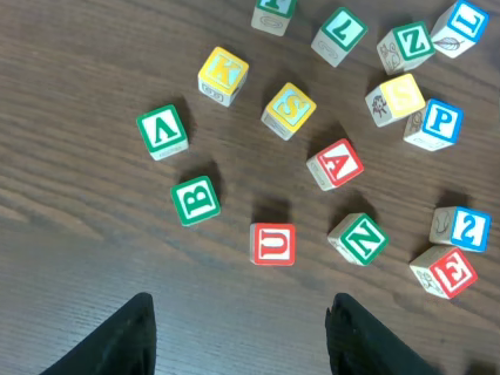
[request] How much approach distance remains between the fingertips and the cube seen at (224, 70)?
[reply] ~23.1 cm
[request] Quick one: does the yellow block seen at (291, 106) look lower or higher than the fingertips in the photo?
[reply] higher
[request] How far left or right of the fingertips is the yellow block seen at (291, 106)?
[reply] right: 4.1 cm
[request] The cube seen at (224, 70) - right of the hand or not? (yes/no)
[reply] no
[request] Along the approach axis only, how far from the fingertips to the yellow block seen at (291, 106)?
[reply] ~22.0 cm
